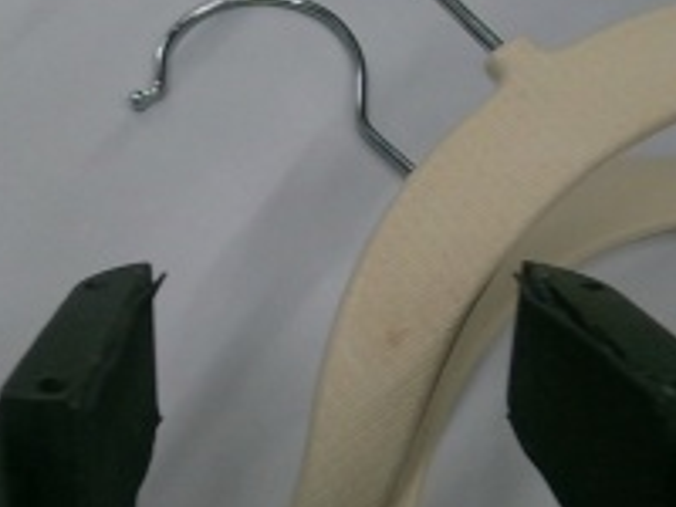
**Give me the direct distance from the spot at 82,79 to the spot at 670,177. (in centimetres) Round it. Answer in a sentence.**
The estimated distance from the spot at 670,177 to the spot at 82,79 is 13 centimetres.

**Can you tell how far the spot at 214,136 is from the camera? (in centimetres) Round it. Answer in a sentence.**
The z-distance from the camera to the spot at 214,136 is 16 centimetres.

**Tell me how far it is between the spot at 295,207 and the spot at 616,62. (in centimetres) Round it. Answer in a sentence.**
The distance of the spot at 295,207 from the spot at 616,62 is about 7 centimetres.

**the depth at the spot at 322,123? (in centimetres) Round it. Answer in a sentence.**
From the viewpoint of this photo, the spot at 322,123 is 16 centimetres away.

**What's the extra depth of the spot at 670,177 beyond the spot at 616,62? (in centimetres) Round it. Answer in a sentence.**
The depth gap between the spot at 616,62 and the farther spot at 670,177 is 5 centimetres.

